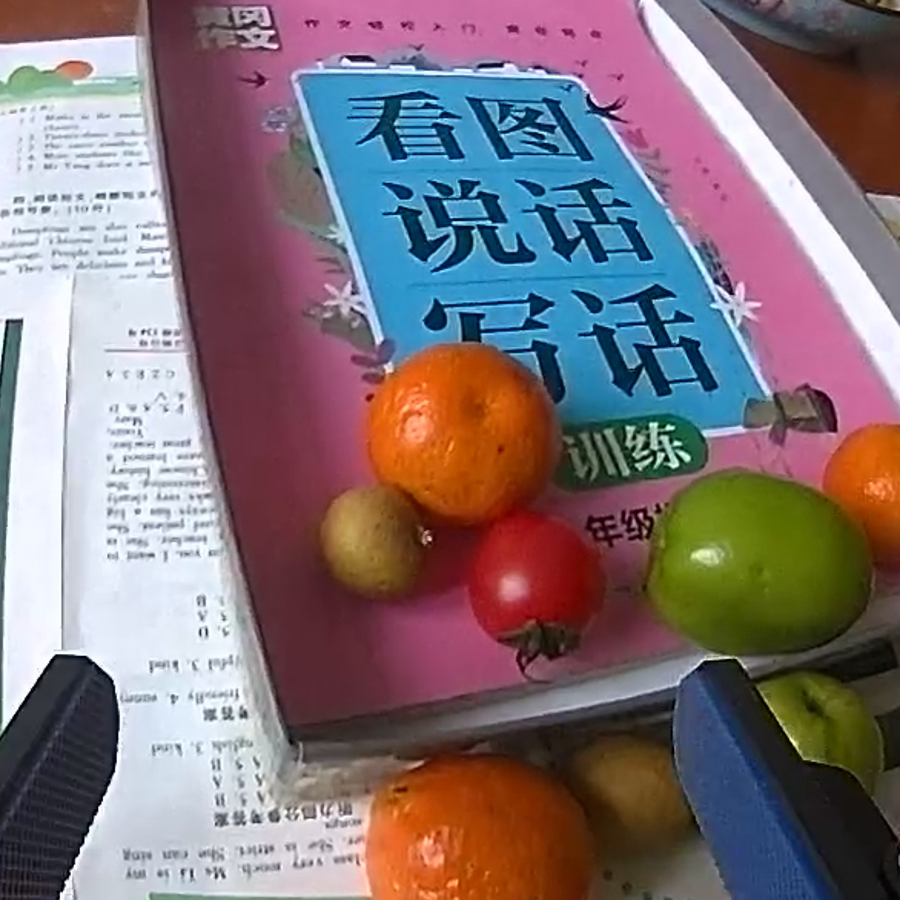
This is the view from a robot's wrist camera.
If I'm looking through this camera, how far away is the small red tomato at 539,575? Roughly is fine. -> Somewhere near 19 cm.
I need the width of the small red tomato at 539,575. Roughly is fine. -> It measures about 3 cm.
